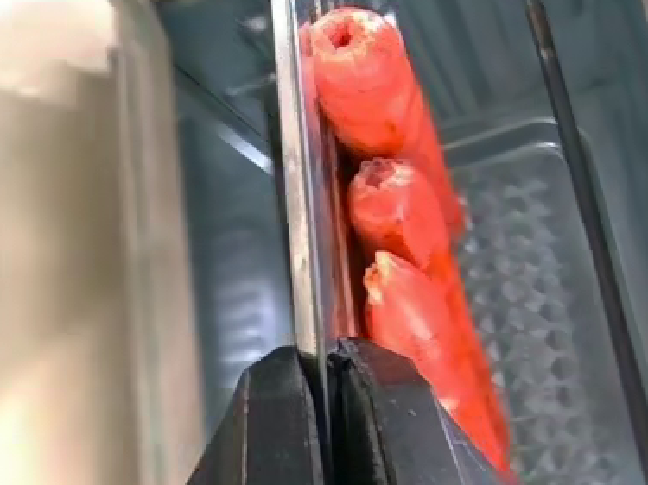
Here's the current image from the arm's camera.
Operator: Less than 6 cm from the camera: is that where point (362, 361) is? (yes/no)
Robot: no
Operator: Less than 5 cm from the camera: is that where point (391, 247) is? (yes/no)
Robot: no
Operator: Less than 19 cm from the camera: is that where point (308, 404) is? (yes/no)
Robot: yes
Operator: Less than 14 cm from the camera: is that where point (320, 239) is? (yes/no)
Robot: yes
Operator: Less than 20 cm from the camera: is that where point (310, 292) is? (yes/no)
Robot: yes
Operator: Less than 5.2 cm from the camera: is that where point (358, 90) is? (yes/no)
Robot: no
